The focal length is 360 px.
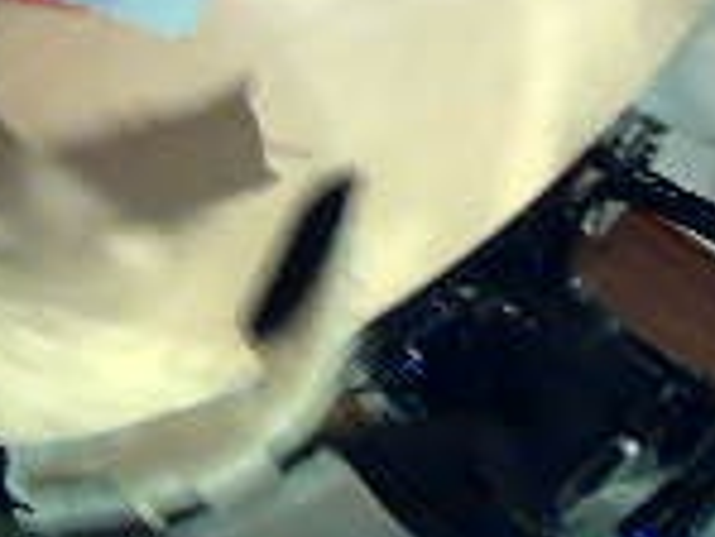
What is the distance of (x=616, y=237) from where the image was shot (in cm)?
132.3

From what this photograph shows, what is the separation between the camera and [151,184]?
74 mm

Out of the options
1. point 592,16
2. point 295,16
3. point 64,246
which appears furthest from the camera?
point 592,16

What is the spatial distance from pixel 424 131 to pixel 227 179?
0.182 ft

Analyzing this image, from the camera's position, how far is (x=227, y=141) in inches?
2.89

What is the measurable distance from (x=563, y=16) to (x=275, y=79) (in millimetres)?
101

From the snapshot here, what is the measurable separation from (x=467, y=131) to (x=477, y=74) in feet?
0.07

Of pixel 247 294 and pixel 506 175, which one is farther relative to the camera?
pixel 506 175

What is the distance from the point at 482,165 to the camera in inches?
5.02

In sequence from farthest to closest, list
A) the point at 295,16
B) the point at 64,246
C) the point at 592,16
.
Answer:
the point at 592,16
the point at 64,246
the point at 295,16

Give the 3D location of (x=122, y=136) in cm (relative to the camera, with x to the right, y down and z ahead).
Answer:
(-4.7, -2.1, 6.2)

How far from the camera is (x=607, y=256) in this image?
1348mm

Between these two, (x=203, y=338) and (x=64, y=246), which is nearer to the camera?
(x=64, y=246)

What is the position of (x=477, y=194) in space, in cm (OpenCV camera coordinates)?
(4.6, -2.6, 14.1)

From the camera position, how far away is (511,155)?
134 millimetres

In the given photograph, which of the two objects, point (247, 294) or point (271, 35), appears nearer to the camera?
point (271, 35)

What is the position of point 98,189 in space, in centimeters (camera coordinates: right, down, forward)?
(-5.5, -1.1, 7.0)

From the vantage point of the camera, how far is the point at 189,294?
10.9 cm

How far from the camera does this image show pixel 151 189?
7.5cm

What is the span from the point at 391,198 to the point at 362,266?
0.101ft

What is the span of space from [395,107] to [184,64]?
0.175 feet

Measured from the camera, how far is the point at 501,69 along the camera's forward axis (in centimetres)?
9.5
